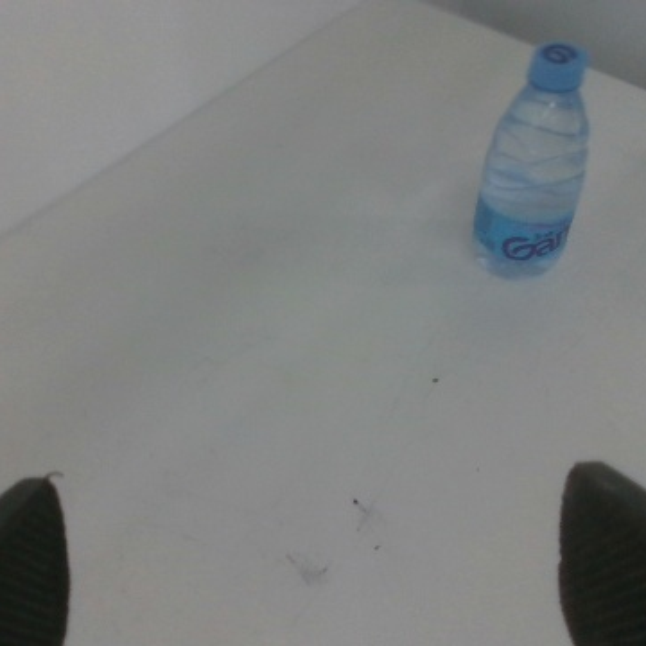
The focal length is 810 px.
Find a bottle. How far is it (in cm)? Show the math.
Location: (539, 149)
Edge pixels: (512, 276), (559, 44)
Size in the image = √((559 - 512)² + (276 - 44)²) = 237 px
Physical size ≈ 15.6 cm
Distance = focal length · physical size / size in the image = 810 · 15.6 / 237 = 53.3 cm
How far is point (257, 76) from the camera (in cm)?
77.4
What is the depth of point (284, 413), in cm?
53.3
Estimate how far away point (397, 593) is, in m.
0.45
